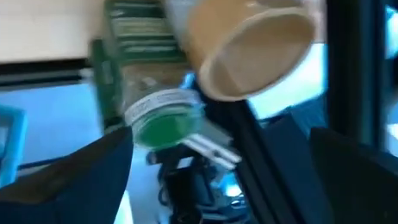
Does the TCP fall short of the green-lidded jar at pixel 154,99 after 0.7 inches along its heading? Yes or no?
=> Yes
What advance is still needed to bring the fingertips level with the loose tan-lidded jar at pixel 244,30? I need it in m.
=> Estimated 0.02 metres.
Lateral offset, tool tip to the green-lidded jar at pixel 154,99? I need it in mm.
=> Roughly 35 millimetres left for the green-lidded jar at pixel 154,99.
